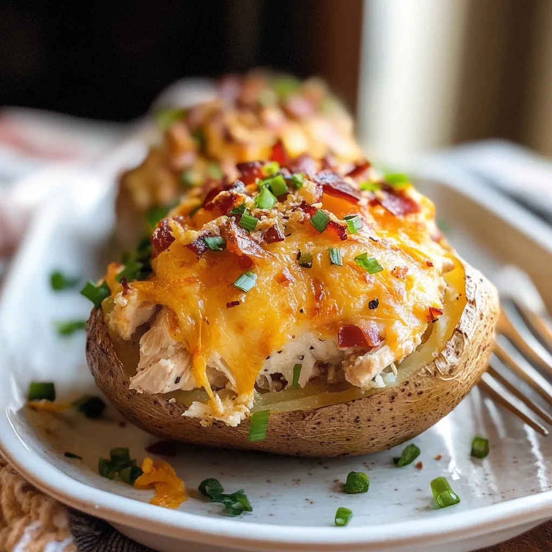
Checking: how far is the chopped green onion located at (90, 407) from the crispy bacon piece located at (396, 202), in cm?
About 10.6 centimeters.

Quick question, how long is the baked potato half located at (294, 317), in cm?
About 10.3 centimeters.

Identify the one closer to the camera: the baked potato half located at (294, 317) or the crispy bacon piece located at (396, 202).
The baked potato half.

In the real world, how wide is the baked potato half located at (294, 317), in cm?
About 7.3 centimeters.

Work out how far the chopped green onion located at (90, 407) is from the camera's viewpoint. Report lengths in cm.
About 29.2 centimeters.

